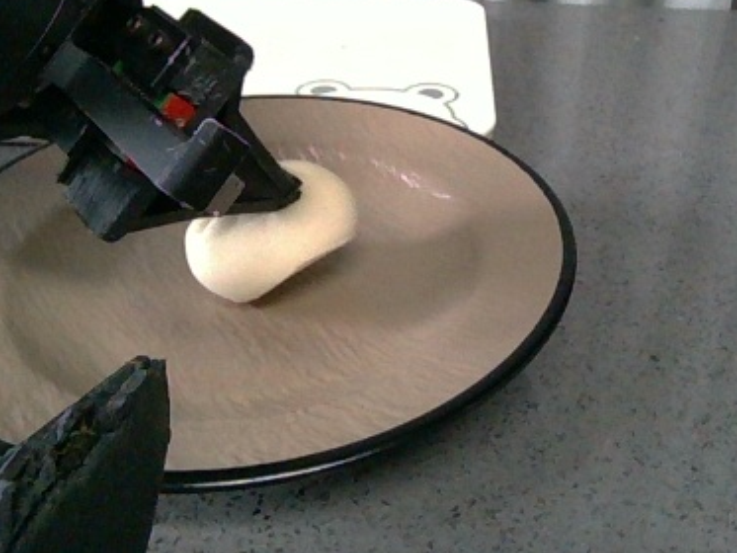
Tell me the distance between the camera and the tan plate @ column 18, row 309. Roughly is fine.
254 mm
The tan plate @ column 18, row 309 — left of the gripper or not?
yes
